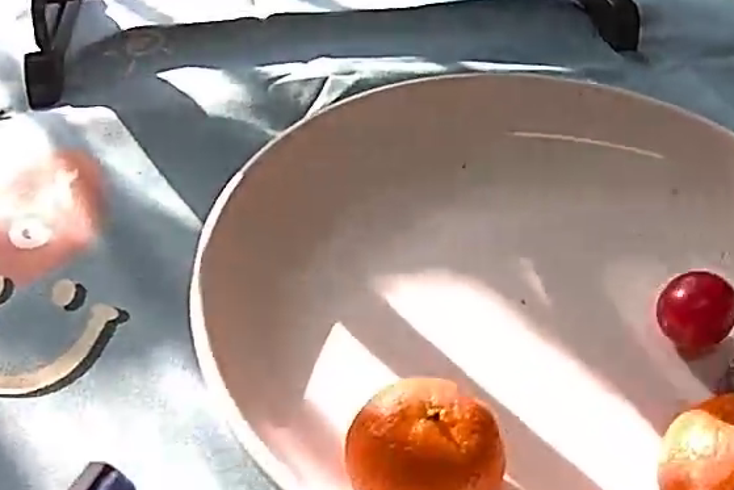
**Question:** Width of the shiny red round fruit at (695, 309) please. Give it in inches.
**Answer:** 1.1 inches

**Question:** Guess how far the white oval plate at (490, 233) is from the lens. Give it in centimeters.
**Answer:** 32.8 centimeters

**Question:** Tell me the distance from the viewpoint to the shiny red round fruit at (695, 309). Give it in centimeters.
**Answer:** 27.3 centimeters

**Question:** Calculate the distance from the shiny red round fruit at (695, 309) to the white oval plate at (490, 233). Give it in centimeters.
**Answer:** 9.2 centimeters

